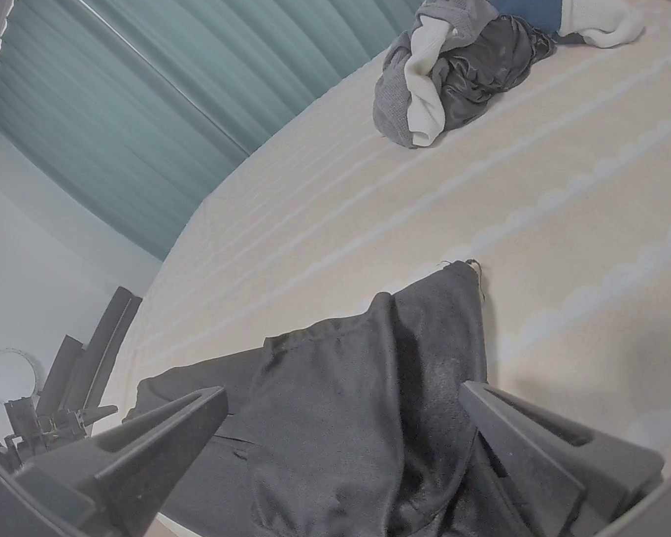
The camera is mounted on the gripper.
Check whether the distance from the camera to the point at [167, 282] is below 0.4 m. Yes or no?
No

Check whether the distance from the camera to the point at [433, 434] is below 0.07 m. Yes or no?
No

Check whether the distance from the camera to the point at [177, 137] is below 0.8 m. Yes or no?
No

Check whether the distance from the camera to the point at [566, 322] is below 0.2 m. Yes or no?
Yes

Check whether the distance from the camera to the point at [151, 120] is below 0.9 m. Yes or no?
No

